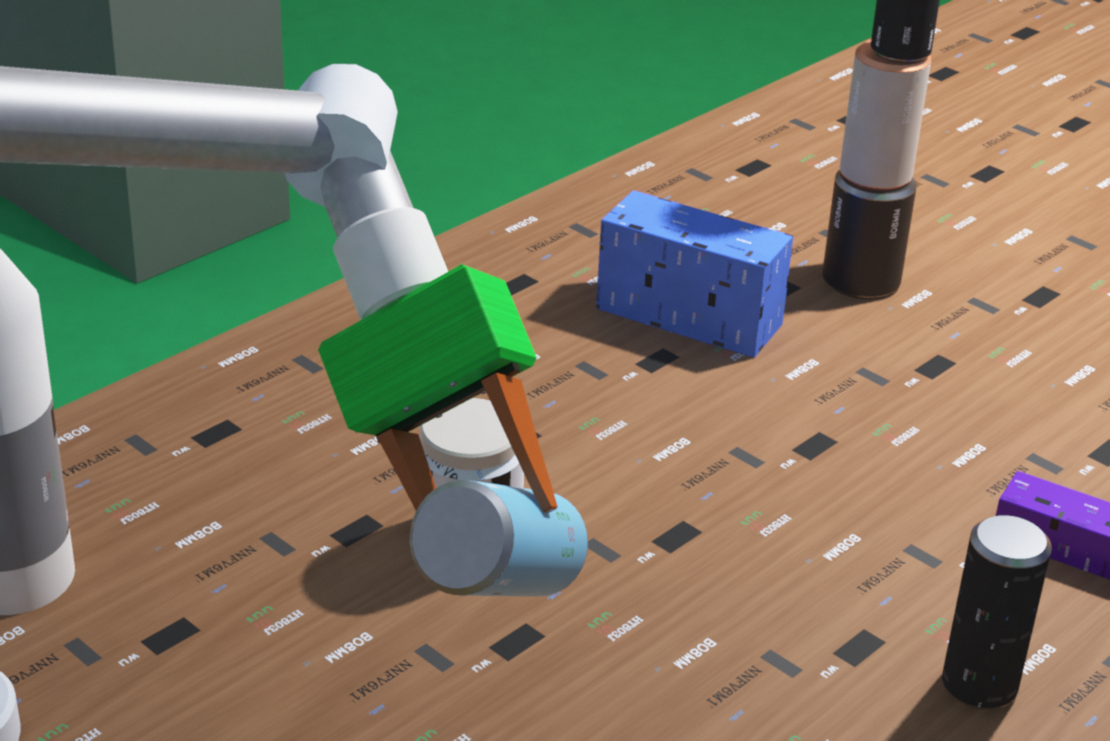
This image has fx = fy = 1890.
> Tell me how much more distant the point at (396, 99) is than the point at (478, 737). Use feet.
Approx. 7.6 ft.
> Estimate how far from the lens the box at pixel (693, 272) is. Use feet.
Approx. 5.4 ft.
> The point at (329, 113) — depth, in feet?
Approx. 3.8 ft.
